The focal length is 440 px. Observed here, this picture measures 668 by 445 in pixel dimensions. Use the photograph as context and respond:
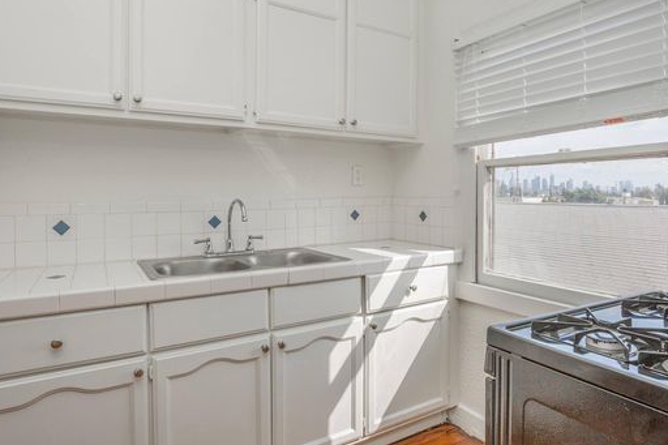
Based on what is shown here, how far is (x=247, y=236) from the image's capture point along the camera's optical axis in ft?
7.56

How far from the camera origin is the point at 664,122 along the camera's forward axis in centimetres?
147

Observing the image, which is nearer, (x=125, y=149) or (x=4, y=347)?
(x=4, y=347)

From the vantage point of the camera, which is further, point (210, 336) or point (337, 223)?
point (337, 223)

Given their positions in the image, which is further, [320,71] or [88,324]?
[320,71]

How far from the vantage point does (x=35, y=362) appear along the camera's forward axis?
1387 mm

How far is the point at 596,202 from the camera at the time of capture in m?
1.74

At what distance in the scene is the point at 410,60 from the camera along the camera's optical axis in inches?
94.7

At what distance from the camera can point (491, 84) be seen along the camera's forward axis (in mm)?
2052

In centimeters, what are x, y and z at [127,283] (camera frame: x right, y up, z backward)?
(-69, -20, -152)

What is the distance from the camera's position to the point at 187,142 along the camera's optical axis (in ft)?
7.04

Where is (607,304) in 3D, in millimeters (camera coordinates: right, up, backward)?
(724, -216, -1152)

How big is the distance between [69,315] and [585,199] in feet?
6.35

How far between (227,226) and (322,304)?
27.4 inches

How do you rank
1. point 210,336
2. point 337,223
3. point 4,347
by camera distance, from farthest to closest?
point 337,223, point 210,336, point 4,347

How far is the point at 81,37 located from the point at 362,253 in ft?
4.83

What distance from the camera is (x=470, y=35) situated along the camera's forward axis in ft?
7.01

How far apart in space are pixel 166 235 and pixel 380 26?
1520 mm

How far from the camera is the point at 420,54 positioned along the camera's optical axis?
8.03ft

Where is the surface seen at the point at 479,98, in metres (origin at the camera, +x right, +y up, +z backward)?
(0.72, 0.61, -2.11)

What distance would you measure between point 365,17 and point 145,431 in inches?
80.9

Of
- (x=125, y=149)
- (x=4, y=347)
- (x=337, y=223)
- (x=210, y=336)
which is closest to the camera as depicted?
(x=4, y=347)

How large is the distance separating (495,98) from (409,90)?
1.75ft
